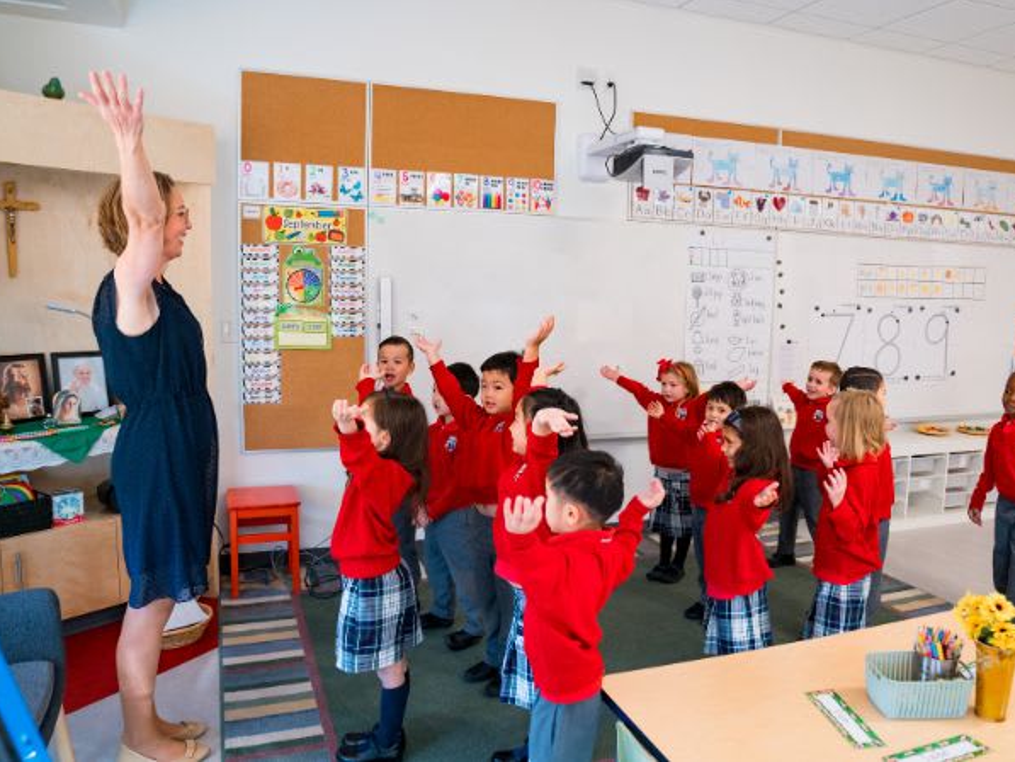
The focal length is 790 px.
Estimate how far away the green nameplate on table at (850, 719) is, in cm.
147.7
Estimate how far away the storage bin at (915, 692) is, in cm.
149.5
